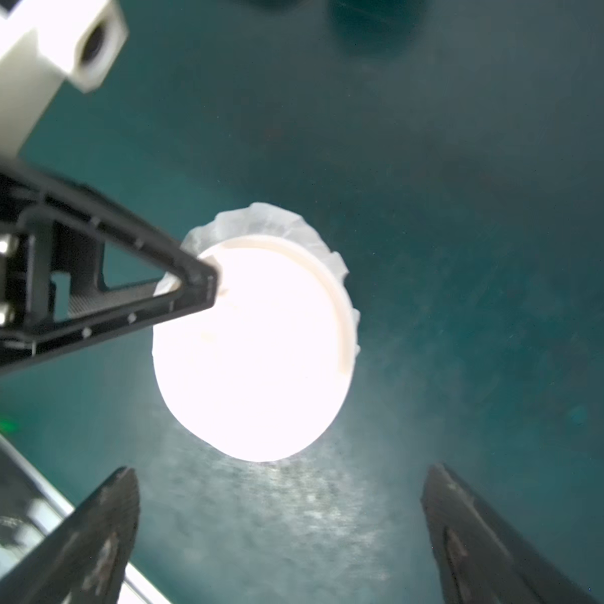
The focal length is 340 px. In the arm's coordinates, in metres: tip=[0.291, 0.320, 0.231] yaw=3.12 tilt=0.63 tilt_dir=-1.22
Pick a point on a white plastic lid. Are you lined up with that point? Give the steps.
White plastic lid: at (253, 365)
Where the gripper would land if it went straight down: (298, 447)
Gap right in the image ≈ -0.017 m
Gap up in the image ≈ 0.031 m
Image right, in the arm's axes = (cos(yaw), sin(yaw)) = (cos(3.12), sin(3.12)) = (-1.000, 0.022)
Image up, in the arm's axes = (-sin(yaw), cos(yaw)) = (-0.022, -1.000)
Move = gap right · image right + gap up · image up = -0.017 · (-1.000, 0.022) + 0.031 · (-0.022, -1.000) = (0.016, -0.031) m
Goal = tip + move = (0.291, 0.320) + (0.016, -0.031) = (0.307, 0.289) m
Distance to move = √(0.016² + (-0.031)²) = 0.035 m
Lined up (within 0.02 m)? 0.035 ≥ 0.02, so no
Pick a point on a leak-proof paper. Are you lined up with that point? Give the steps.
Leak-proof paper: at (253, 220)
Where the gripper would land if it went straight down: (298, 447)
Gap right in the image ≈ -0.021 m
Gap up in the image ≈ 0.091 m
Image right, in the arm's axes = (cos(yaw), sin(yaw)) = (cos(3.12), sin(3.12)) = (-1.000, 0.022)
Image up, in the arm's axes = (-sin(yaw), cos(yaw)) = (-0.022, -1.000)
Move = gap right · image right + gap up · image up = -0.021 · (-1.000, 0.022) + 0.091 · (-0.022, -1.000) = (0.019, -0.091) m
Goal = tip + move = (0.291, 0.320) + (0.019, -0.091) = (0.310, 0.229) m
Distance to move = √(0.019² + (-0.091)²) = 0.093 m
Lined up (within 0.02 m)? 0.093 ≥ 0.02, so no
